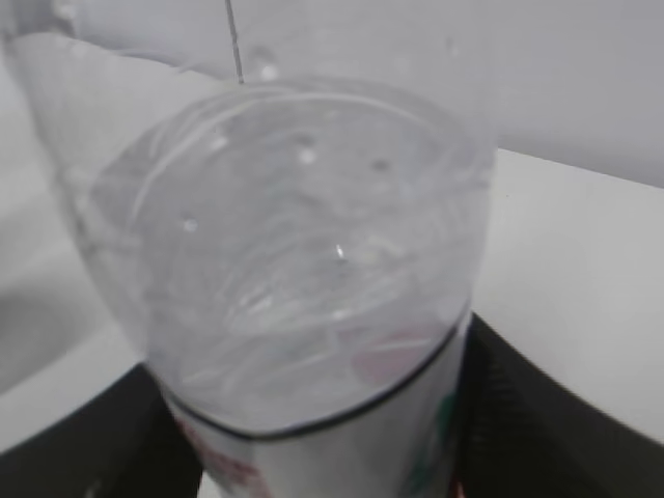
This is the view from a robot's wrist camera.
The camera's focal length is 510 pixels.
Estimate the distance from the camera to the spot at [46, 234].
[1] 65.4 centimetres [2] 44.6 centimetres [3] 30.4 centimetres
3
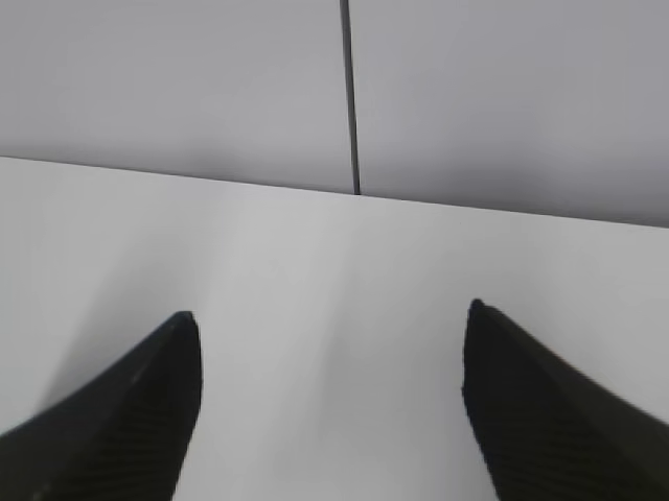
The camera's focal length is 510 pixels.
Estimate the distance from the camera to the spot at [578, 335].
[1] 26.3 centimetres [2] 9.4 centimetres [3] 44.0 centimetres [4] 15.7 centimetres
1
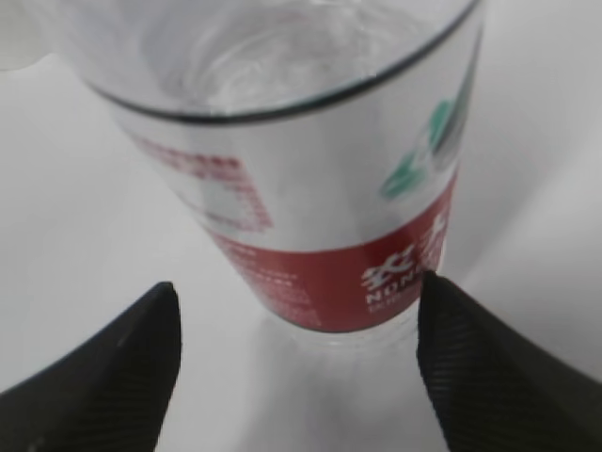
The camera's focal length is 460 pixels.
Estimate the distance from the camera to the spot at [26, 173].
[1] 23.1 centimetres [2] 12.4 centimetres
1
